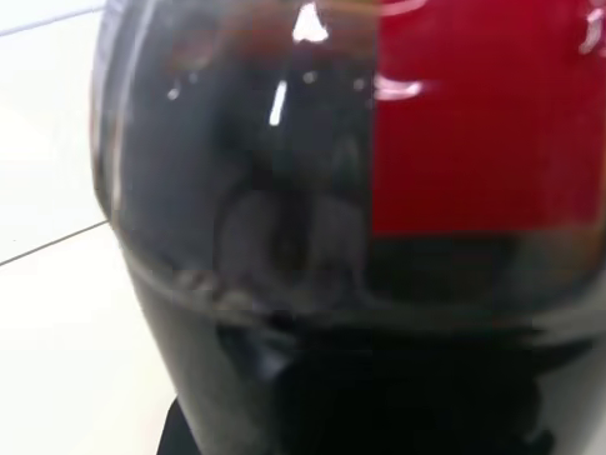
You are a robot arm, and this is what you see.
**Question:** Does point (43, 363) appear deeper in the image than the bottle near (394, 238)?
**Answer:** yes

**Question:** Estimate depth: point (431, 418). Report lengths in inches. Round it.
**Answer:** 3 in

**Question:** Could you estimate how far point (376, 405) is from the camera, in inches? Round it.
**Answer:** 3 in

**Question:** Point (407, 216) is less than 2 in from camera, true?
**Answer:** no

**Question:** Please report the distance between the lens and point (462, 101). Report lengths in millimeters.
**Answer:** 119 mm

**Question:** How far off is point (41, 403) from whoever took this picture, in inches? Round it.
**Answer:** 7 in

